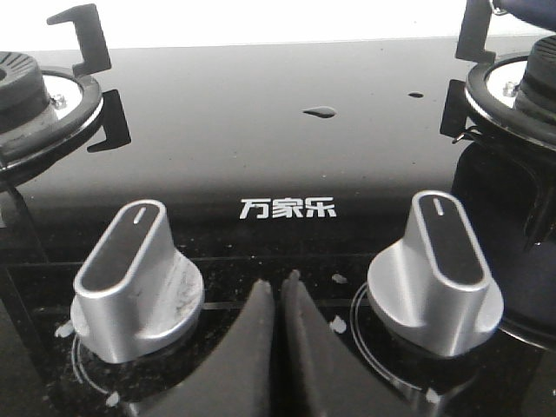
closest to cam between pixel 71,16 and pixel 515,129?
Pixel 515,129, it seems.
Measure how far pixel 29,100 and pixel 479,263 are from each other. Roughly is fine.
Best guess: 11 in.
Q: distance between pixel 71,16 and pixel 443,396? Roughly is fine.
My estimate is 13 in.
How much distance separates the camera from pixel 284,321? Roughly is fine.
It's about 4 in away.
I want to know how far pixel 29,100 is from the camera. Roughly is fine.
Roughly 11 in from the viewpoint.
